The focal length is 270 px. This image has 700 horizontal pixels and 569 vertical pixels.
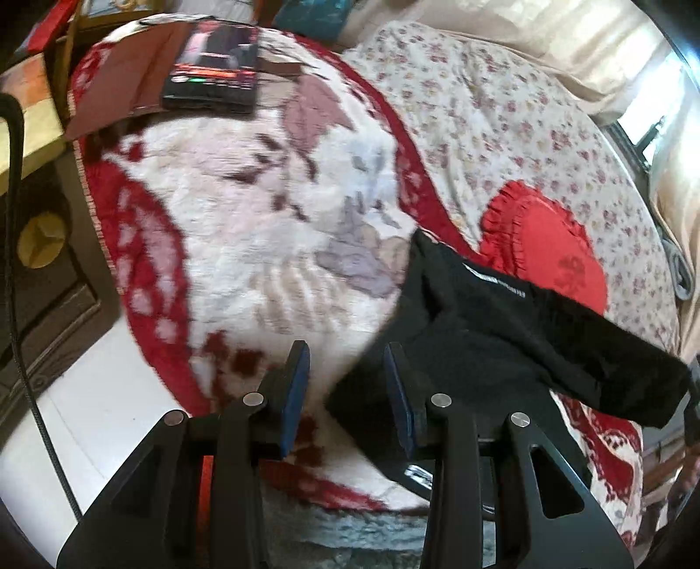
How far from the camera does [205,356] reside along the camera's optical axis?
163mm

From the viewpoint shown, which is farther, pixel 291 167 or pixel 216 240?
pixel 291 167

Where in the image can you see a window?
[652, 136]

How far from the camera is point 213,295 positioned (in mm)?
167

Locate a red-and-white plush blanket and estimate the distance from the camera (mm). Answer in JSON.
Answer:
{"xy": [245, 219], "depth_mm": 180}

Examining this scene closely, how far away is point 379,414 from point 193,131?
0.24 meters

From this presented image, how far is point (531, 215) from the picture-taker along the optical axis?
0.45 metres

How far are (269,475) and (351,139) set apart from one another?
33.1cm

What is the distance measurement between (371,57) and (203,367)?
80.4cm

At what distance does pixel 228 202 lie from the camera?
6.69 inches

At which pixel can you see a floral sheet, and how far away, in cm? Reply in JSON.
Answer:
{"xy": [503, 131], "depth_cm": 51.8}

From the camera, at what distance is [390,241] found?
31.1 centimetres

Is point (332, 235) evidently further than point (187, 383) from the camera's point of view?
Yes

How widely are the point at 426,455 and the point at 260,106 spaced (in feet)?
0.81

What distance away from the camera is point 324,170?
23.8cm

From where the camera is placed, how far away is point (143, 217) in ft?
0.47

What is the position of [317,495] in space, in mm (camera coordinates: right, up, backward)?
(-23, -167, -171)

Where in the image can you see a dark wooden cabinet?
(48, 280)

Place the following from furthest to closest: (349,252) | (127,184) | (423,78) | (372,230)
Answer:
(423,78) → (372,230) → (349,252) → (127,184)

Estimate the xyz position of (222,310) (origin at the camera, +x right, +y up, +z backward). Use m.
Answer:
(-0.084, -0.015, -0.172)

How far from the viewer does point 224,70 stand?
0.15 meters
